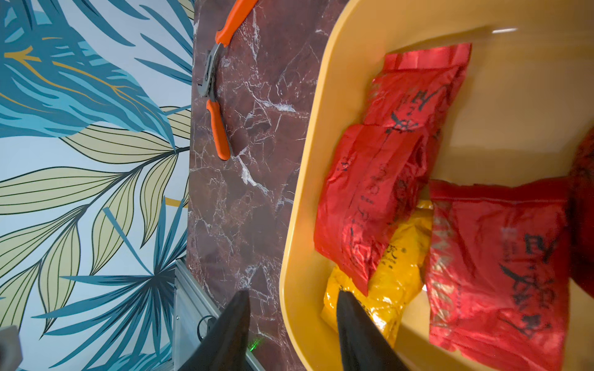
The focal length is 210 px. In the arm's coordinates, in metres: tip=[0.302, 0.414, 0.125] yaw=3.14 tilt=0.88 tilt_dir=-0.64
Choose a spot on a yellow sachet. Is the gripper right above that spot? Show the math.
Yellow sachet: at (395, 276)
Spot straight below the gripper: (354, 267)
Error right in the picture ≈ 0.019 m
Error up in the picture ≈ -0.005 m
Picture right, in the arm's axes = (cos(yaw), sin(yaw)) = (cos(3.14), sin(3.14)) = (-1.000, 0.002)
Picture up, in the arm's axes = (-sin(yaw), cos(yaw)) = (-0.002, -1.000)
Move = error right × picture right + error up × picture up = 0.019 × (-1.000, 0.002) + (-0.005) × (-0.002, -1.000) = (-0.019, 0.005) m
New position = tip + move = (0.302, 0.414) + (-0.019, 0.005) = (0.283, 0.419) m
Distance to move = √((-0.019)² + 0.005²) = 0.01965 m
Lined up (within 0.02 m)? 0.01965 < 0.02, so yes
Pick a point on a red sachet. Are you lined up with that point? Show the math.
Red sachet: at (369, 193)
Spot straight below the gripper: (354, 267)
Error right in the picture ≈ 0.012 m
Error up in the picture ≈ 0.046 m
Picture right, in the arm's axes = (cos(yaw), sin(yaw)) = (cos(3.14), sin(3.14)) = (-1.000, 0.002)
Picture up, in the arm's axes = (-sin(yaw), cos(yaw)) = (-0.002, -1.000)
Move = error right × picture right + error up × picture up = 0.012 × (-1.000, 0.002) + 0.046 × (-0.002, -1.000) = (-0.012, -0.046) m
New position = tip + move = (0.302, 0.414) + (-0.012, -0.046) = (0.290, 0.368) m
Distance to move = √((-0.012)² + (-0.046)²) = 0.048 m
Lined up (within 0.02 m)? 0.048 ≥ 0.02, so no
